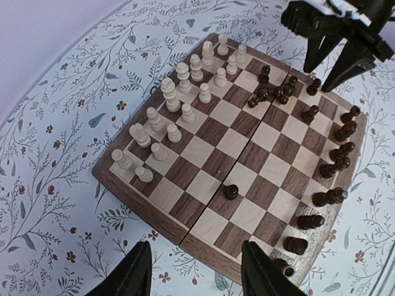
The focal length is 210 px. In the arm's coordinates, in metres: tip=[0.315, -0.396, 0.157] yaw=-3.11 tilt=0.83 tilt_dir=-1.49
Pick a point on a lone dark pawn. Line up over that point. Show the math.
Lone dark pawn: at (231, 191)
Going straight down, the gripper lands at: (203, 238)
Offset right in the image ~ 0.028 m
Offset up in the image ~ 0.046 m
Image right, in the arm's axes = (cos(yaw), sin(yaw)) = (cos(-3.11), sin(-3.11)) = (-1.000, -0.032)
Image up, in the arm's axes = (-sin(yaw), cos(yaw)) = (0.032, -1.000)
Move = offset right * image right + offset up * image up = 0.028 * (-1.000, -0.032) + 0.046 * (0.032, -1.000) = (-0.027, -0.047) m
Target = tip + move = (0.315, -0.396) + (-0.027, -0.047) = (0.288, -0.443) m
Distance to move = sqrt((-0.027)**2 + (-0.047)**2) = 0.054 m
Lined up already (within 0.02 m)? 0.054 >= 0.02, so no
